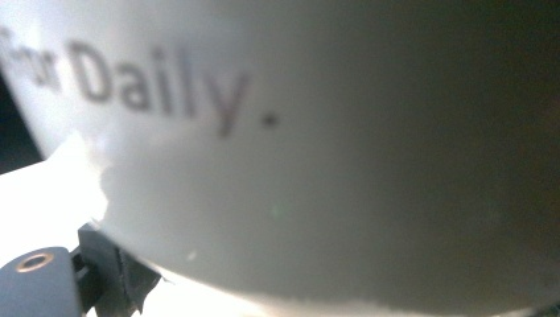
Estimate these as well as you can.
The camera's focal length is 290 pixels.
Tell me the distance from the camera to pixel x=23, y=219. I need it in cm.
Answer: 39.4 cm.
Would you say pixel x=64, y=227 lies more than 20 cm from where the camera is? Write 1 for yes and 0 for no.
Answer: 1
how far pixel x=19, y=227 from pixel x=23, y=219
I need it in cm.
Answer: 2.0 cm.
